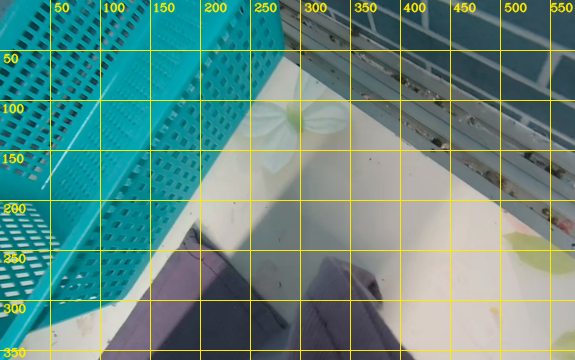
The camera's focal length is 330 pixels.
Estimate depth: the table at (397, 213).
246 millimetres.
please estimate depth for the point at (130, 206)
242 millimetres.
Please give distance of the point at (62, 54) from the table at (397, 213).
374 millimetres.
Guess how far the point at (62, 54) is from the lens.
361 millimetres.
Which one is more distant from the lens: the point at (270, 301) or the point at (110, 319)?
The point at (110, 319).
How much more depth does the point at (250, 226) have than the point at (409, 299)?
61 millimetres.
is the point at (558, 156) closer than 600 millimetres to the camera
Yep.
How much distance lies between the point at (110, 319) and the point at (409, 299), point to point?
275 millimetres.
